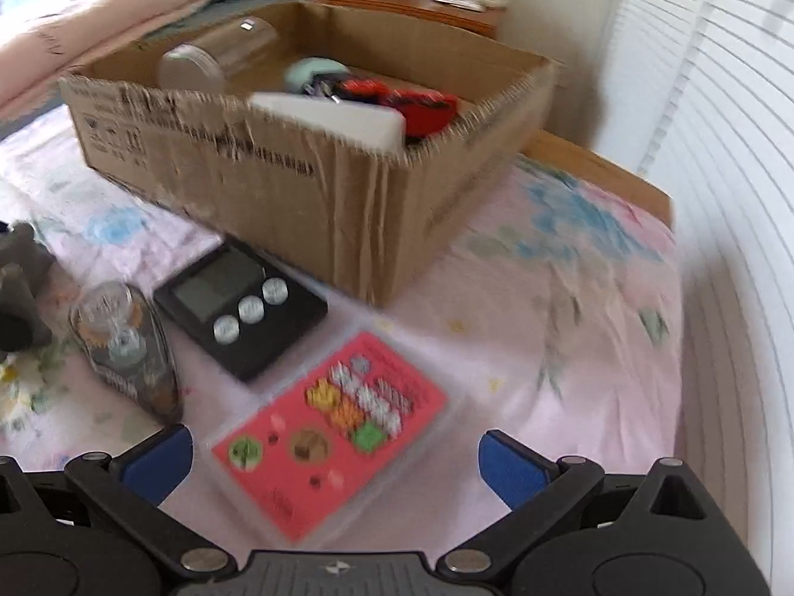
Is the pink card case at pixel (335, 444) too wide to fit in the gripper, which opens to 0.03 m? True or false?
true
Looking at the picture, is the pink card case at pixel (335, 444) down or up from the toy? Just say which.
down
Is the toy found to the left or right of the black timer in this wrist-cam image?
left
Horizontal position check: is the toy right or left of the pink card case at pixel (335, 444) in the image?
left
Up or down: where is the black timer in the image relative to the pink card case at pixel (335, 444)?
up
